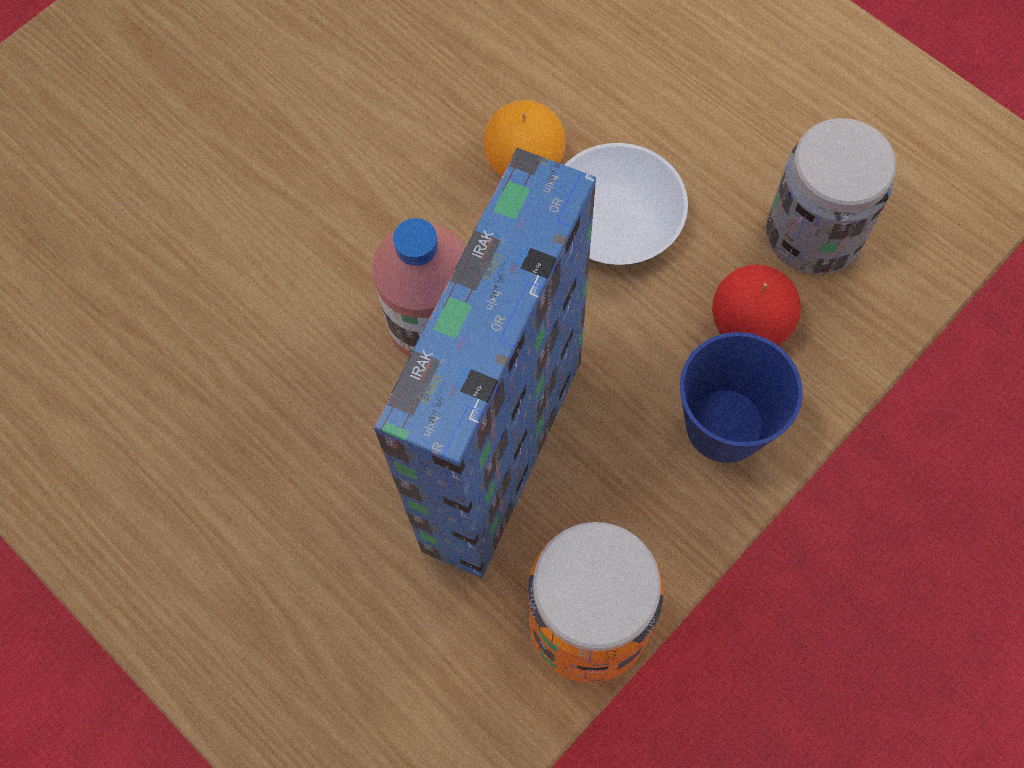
the spot at pixel (989, 660) vs the jar at (593, 601) nearer - The jar at (593, 601)
the bowl at (632, 202) vs the box at (492, 363) farther - The bowl
the bottle at (413, 276) distance to camera - 849mm
camera depth of the spot at pixel (973, 491) - 1804mm
